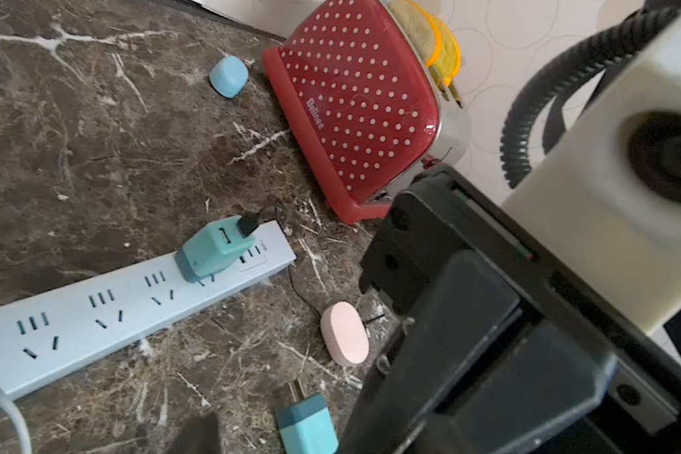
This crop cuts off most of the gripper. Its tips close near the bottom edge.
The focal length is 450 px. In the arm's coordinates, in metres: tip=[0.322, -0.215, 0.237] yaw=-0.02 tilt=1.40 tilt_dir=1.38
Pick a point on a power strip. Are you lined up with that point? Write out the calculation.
Power strip: at (54, 330)
Going straight down, the gripper lands: below the picture
Gap right in the picture: about -0.020 m
Gap up in the picture: about 0.107 m
Picture right, in the arm's axes = (cos(yaw), sin(yaw)) = (cos(-0.02), sin(-0.02)) = (1.000, -0.020)
Picture up, in the arm's axes = (-sin(yaw), cos(yaw)) = (0.020, 1.000)
Move = gap right * picture right + gap up * picture up = -0.020 * (1.000, -0.020) + 0.107 * (0.020, 1.000) = (-0.018, 0.107) m
Target = tip + move = (0.322, -0.215) + (-0.018, 0.107) = (0.304, -0.108) m
Distance to move = sqrt((-0.018)^2 + 0.107^2) = 0.109 m
Lined up (within 0.02 m)? 0.109 >= 0.02, so no
